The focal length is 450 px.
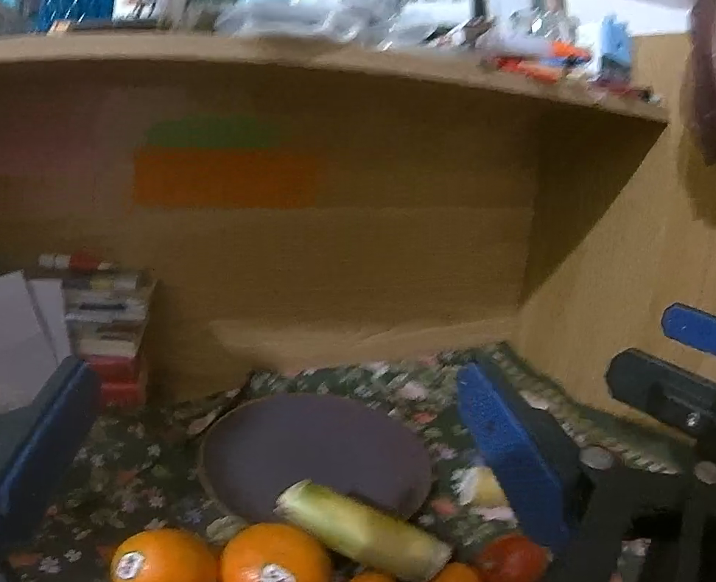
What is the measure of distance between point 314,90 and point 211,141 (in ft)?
0.406

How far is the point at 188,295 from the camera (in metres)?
0.481

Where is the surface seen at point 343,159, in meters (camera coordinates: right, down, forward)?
(-0.014, -0.144, 0.487)

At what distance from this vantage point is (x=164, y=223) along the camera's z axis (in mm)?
445

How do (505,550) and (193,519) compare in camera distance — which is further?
(193,519)

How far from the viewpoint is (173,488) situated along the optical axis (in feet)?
1.068

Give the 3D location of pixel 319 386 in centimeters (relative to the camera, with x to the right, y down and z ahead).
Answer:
(-4.3, 11.3, 52.7)

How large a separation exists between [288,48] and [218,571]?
31.5 cm

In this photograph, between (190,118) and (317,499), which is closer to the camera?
(317,499)

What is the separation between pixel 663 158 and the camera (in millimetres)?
388

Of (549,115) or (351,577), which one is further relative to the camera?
(549,115)

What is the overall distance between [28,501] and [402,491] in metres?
0.329

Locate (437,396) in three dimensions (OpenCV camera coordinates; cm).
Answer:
(9.8, 12.8, 53.6)

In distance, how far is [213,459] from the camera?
1.142ft

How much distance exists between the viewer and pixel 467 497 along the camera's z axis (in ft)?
1.180

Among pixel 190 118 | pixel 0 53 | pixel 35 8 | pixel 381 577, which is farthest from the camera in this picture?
pixel 190 118

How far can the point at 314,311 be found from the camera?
1.772 feet

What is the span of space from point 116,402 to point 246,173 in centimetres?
27.2

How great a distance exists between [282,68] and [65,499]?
14.15 inches

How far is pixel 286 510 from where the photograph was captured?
267mm

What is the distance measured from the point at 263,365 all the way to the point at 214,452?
190mm

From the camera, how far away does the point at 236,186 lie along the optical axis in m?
0.458

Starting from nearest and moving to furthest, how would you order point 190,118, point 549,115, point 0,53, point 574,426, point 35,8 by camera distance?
point 0,53, point 35,8, point 190,118, point 574,426, point 549,115
